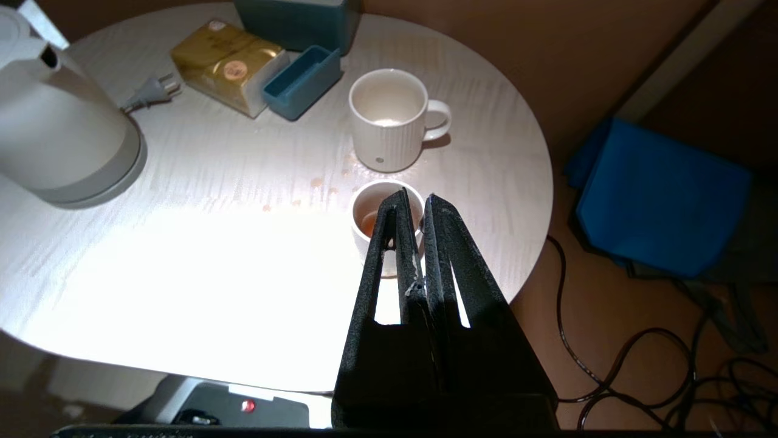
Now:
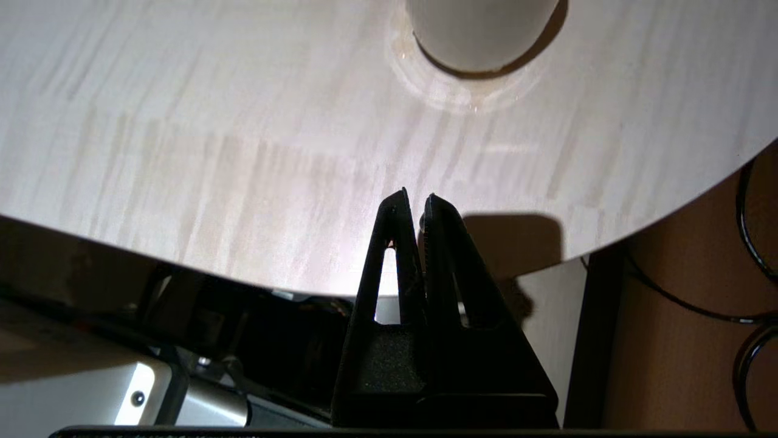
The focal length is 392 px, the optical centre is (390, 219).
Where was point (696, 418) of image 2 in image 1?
out of view
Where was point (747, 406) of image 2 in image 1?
out of view
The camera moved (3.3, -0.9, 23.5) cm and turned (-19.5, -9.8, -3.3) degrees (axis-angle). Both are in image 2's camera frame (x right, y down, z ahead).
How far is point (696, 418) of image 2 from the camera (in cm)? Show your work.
Match in image 1: out of view, so can't triangulate
Estimated depth ≈ 43.5 cm
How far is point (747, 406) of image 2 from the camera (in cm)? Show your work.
Match in image 1: out of view, so can't triangulate
Estimated depth ≈ 42.5 cm
